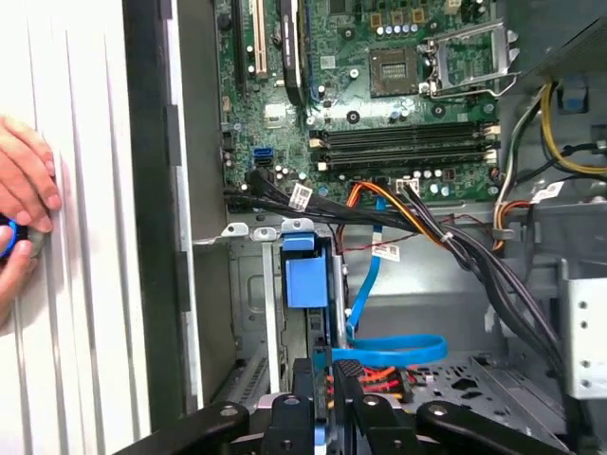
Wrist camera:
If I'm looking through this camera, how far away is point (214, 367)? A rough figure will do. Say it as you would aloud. Twenty-eight centimetres
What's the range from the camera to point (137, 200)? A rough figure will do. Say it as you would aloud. Nineteen centimetres
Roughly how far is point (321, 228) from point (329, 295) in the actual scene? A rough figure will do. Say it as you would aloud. Ten centimetres
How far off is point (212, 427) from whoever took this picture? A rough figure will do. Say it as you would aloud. Ten centimetres
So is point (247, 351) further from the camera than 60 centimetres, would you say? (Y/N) N
